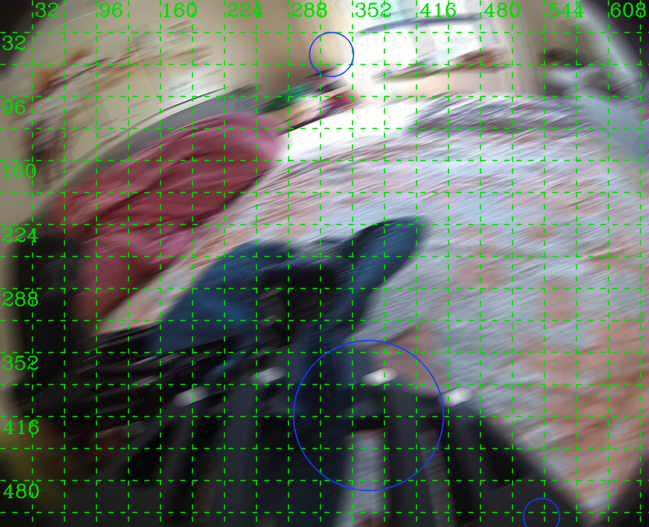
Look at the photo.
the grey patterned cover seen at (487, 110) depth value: 67.3 centimetres.
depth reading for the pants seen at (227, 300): 17.2 centimetres.
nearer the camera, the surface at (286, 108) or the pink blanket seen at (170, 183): The pink blanket seen at (170, 183).
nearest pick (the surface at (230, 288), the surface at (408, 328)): The surface at (230, 288).
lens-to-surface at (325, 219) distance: 44.5 centimetres.
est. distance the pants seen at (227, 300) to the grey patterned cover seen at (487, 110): 108.8 centimetres.
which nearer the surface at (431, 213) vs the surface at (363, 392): The surface at (363, 392).
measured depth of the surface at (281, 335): 12.3 centimetres.
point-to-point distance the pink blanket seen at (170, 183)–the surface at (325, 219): 56.3 centimetres.
